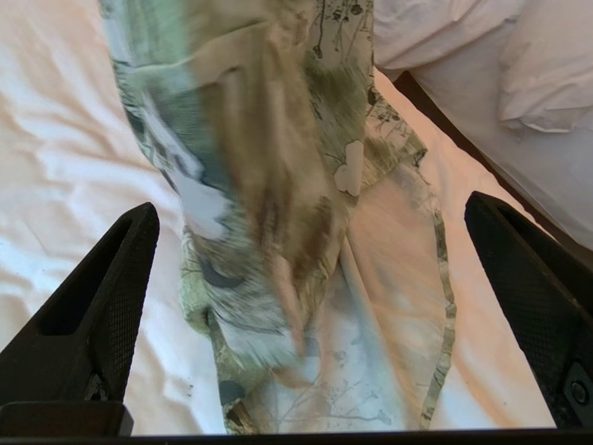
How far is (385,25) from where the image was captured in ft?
3.050

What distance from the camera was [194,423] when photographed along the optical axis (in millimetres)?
267

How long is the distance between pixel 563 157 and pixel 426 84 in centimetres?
34.5

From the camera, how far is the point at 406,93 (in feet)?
3.585

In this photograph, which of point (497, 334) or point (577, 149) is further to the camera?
point (577, 149)

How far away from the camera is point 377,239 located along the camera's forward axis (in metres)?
0.334

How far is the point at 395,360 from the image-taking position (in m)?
0.280

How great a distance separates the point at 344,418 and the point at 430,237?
0.585 feet

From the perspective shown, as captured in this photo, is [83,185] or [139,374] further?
[83,185]

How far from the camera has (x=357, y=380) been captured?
266 mm

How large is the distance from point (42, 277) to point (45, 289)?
0.011 meters

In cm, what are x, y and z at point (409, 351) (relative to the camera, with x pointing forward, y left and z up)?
(28.8, -8.1, -9.3)

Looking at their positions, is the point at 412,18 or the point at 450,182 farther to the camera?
the point at 412,18

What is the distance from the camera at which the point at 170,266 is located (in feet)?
1.039

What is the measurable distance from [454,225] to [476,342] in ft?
0.378

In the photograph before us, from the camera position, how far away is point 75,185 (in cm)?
33.8

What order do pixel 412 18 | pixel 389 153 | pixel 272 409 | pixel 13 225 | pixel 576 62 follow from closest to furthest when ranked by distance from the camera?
pixel 272 409
pixel 13 225
pixel 389 153
pixel 576 62
pixel 412 18

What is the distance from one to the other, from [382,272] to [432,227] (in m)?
0.086

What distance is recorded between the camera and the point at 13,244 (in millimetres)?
298

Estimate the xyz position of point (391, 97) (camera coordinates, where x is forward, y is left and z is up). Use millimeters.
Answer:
(506, -118, 156)

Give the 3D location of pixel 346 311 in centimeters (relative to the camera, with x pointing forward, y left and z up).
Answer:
(28.3, -3.5, -6.3)

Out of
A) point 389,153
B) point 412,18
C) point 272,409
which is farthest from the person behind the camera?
point 412,18

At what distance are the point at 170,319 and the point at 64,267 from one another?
0.092 metres
